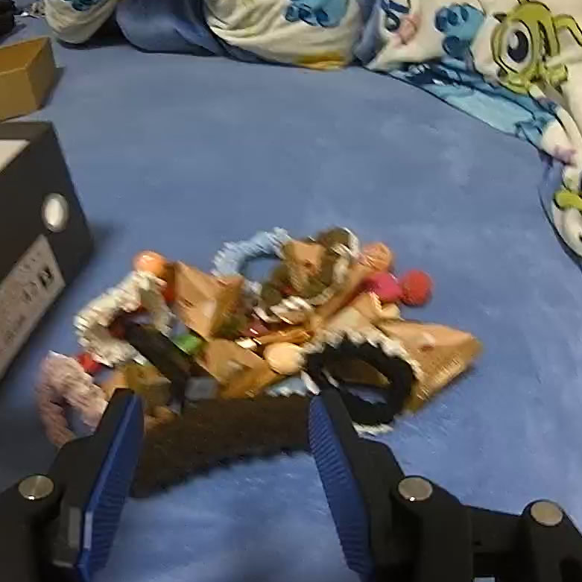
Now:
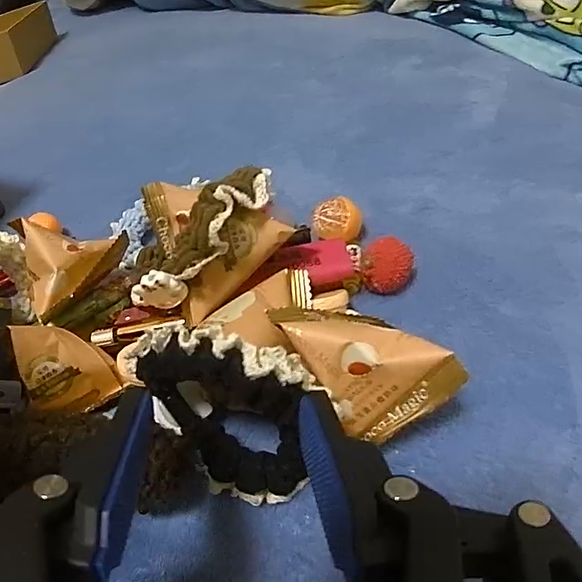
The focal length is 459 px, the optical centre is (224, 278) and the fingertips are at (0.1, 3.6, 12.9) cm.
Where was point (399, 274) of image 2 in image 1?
[424, 293]
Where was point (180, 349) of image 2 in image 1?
[351, 344]
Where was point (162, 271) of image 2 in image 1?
[301, 299]
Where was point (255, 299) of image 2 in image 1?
[358, 313]
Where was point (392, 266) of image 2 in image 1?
[420, 288]
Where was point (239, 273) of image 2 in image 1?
[340, 298]
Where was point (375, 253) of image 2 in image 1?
[409, 280]
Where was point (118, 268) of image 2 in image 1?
[242, 296]
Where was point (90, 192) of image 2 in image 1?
[177, 230]
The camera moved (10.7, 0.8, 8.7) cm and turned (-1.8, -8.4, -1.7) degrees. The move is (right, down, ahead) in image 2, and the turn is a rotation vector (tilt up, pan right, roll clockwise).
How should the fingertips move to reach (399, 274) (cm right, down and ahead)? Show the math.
Same point in image 1: (424, 293)
Lens distortion: too large to triangulate
Estimated depth ≈ 18.7 cm
Right of the camera ≈ 7.5 cm
Down from the camera ≈ -0.1 cm
Offset = (right, down, depth) - fingertips = (7.5, -0.1, 18.7) - (0.1, 3.6, 12.9) = (7.4, -3.7, 5.8) cm
Is that point where the fingertips would close? no
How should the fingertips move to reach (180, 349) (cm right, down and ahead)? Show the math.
Same point in image 1: (351, 344)
Lens distortion: small
With the camera's turn undone = (351, 344) rotated by (1.8, 8.4, 1.7) degrees = (424, 337)
Parallax in x = 424 - 180 = 244 px
Pixels from centre = 424 - 224 = 200 px
Depth = (focal length × move right - pixels from centre × move ahead) / parallax = (459 × 10.7 - 200 × 8.7) / 244 = (4911.3 - 1740) / 244 = 3171.3 / 244 = 13.0 cm
Right of the camera = (x - centre x) × depth / focal length = (180 - 224) × 13.0 / 459 = -1.2 cm
Down from the camera = (y - centre y) × depth / focal length = (349 - 278) × 13.0 / 459 = 2.0 cm
Offset = (right, down, depth) - fingertips = (-1.2, 2.0, 13.0) - (0.1, 3.6, 12.9) = (-1.3, -1.6, 0.1) cm
Is that point where the fingertips would close? maybe
